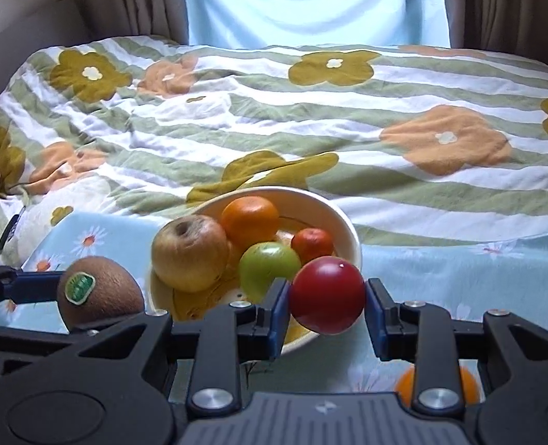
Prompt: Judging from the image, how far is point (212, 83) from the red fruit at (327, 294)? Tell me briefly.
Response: That's roughly 112.5 centimeters.

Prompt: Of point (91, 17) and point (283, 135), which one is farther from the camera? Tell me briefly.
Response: Looks like point (91, 17).

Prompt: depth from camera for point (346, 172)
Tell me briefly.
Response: Its depth is about 71.4 centimeters.

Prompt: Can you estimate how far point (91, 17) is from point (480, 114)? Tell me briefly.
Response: My estimate is 168.1 centimeters.

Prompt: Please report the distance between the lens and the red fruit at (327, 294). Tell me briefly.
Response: About 13.3 centimeters from the camera.

